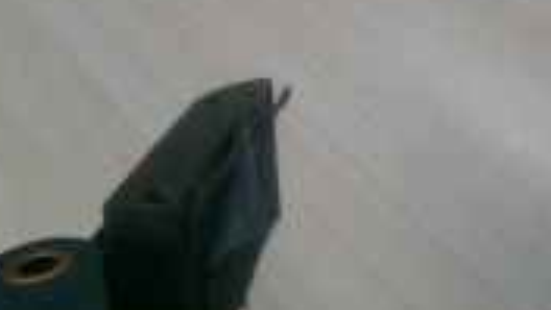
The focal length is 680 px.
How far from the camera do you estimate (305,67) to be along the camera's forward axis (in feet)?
0.54

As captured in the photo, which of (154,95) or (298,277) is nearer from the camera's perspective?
(298,277)

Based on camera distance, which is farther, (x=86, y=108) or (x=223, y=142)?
(x=86, y=108)

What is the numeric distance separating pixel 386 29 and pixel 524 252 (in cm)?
6.2

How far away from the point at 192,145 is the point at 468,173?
72 millimetres

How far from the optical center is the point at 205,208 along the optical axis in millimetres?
75

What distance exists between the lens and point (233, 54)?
6.85 inches

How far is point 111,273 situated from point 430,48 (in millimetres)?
100

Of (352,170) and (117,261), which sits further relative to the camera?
(352,170)

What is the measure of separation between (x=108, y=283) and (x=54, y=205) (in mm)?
112

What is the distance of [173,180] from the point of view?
7.5cm

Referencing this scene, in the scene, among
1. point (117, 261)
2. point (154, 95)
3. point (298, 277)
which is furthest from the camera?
point (154, 95)

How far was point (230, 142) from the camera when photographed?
85 mm

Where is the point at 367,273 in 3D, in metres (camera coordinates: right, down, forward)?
(0.019, 0.023, 0.137)

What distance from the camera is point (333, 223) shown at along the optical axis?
0.473 feet

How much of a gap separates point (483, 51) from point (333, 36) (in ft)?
0.12

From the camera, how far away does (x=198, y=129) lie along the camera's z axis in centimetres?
8.7

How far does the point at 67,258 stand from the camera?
0.240 feet

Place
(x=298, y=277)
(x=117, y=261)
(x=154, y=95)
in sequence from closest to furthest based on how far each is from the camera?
(x=117, y=261)
(x=298, y=277)
(x=154, y=95)

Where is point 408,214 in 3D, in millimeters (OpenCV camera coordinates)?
(27, 12, 138)

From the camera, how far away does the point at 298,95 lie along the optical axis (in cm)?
16.1

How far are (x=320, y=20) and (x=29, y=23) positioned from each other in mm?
90

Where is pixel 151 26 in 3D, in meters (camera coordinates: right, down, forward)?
(-0.032, -0.035, 0.189)
